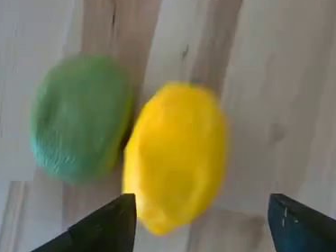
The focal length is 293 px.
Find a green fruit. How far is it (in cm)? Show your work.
Location: (81, 115)
Opposite edges: (82, 54), (82, 181)
Span in pixels = 181 - 54 = 127 px
True span ≈ 5.7 cm
Depth = focal length * true span / span in pixels = 293 * 5.7 / 127 = 13.2 cm
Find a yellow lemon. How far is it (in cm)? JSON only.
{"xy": [176, 156], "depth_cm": 12.3}
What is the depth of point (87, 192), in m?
0.156
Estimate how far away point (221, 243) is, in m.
0.167
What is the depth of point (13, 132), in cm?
15.0
